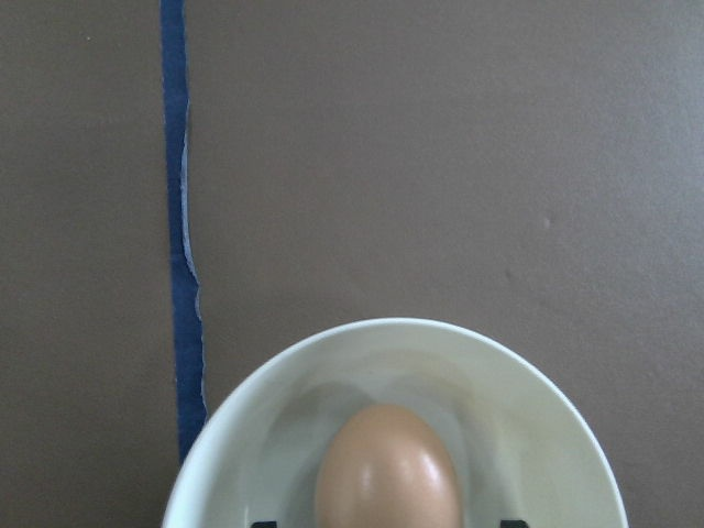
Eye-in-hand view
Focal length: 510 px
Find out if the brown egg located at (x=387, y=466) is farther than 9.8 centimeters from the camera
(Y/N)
Y

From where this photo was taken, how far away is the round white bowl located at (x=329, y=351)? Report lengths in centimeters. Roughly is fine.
It's 16 centimeters away.

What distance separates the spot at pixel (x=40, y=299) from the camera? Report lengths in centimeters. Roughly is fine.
About 18 centimeters.

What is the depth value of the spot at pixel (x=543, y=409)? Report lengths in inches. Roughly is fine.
I'd say 6 inches.

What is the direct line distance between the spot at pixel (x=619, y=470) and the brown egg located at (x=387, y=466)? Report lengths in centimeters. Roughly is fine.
Best guess: 10 centimeters.

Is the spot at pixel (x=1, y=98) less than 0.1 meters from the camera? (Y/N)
N

